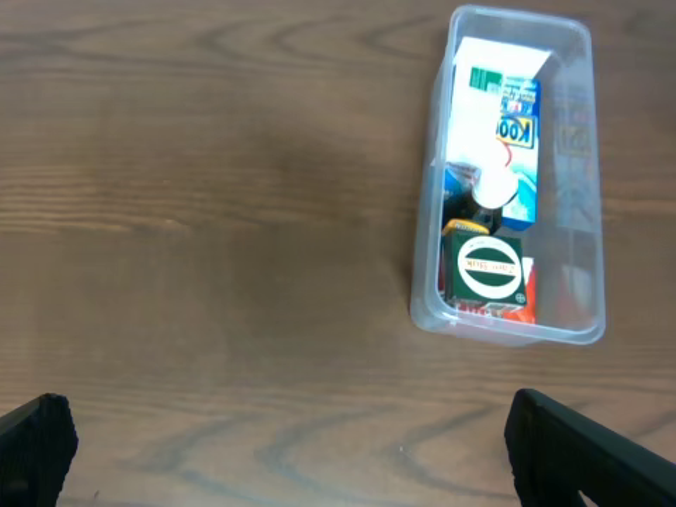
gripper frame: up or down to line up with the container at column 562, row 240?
Down

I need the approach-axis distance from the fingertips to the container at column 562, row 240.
0.327 m

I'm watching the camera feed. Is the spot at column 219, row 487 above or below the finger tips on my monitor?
Below

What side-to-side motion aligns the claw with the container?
Right 0.271 m

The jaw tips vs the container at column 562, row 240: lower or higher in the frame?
Lower

